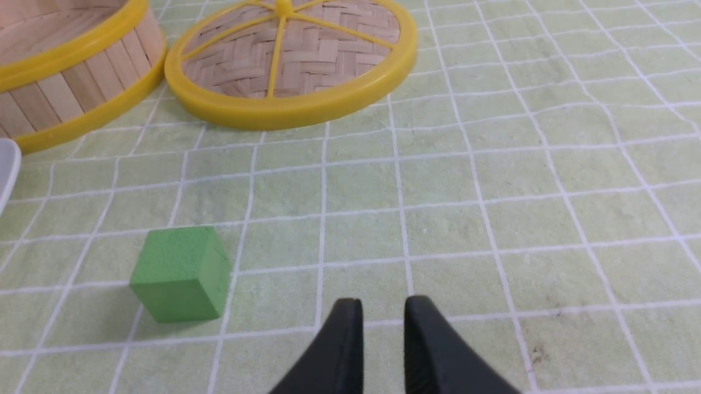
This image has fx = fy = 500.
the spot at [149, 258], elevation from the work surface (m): 0.035
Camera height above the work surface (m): 0.214
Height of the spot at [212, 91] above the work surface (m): 0.018
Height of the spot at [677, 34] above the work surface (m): 0.000
